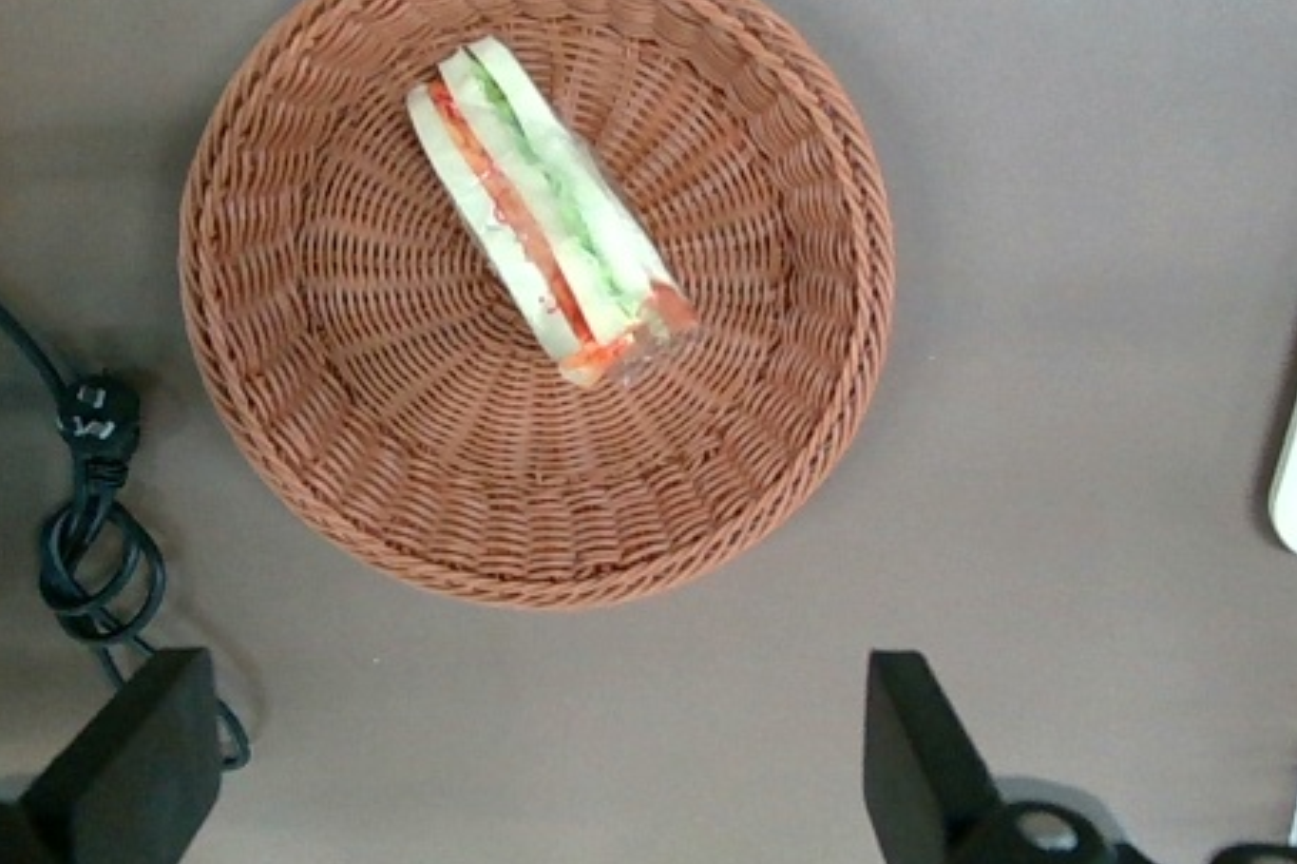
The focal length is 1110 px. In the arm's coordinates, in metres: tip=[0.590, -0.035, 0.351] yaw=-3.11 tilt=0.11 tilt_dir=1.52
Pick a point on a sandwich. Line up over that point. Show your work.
Sandwich: at (588, 283)
Where the gripper would land: (598, 280)
Error right in the image ≈ -0.003 m
Error up in the image ≈ -0.001 m
Image right, in the arm's axes = (cos(yaw), sin(yaw)) = (cos(-3.11), sin(-3.11)) = (-1.000, -0.032)
Image up, in the arm's axes = (-sin(yaw), cos(yaw)) = (0.032, -1.000)
Move = error right · image right + error up · image up = -0.003 · (-1.000, -0.032) + (-0.001) · (0.032, -1.000) = (0.003, 0.001) m
Goal = tip + move = (0.590, -0.035) + (0.003, 0.001) = (0.593, -0.034) m
Length of the move = √(0.003² + 0.001²) = 0.003 m
Lined up already (within 0.02 m)? 0.003 < 0.02, so yes
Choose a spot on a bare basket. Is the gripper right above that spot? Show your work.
Bare basket: at (380, 383)
Where the gripper would land: (598, 280)
Error right in the image ≈ -0.105 m
Error up in the image ≈ -0.076 m
Image right, in the arm's axes = (cos(yaw), sin(yaw)) = (cos(-3.11), sin(-3.11)) = (-1.000, -0.032)
Image up, in the arm's axes = (-sin(yaw), cos(yaw)) = (0.032, -1.000)
Move = error right · image right + error up · image up = -0.105 · (-1.000, -0.032) + (-0.076) · (0.032, -1.000) = (0.103, 0.079) m
Goal = tip + move = (0.590, -0.035) + (0.103, 0.079) = (0.693, 0.044) m
Length of the move = √(0.103² + 0.079²) = 0.130 m
Lined up (within 0.02 m)? 0.130 ≥ 0.02, so no
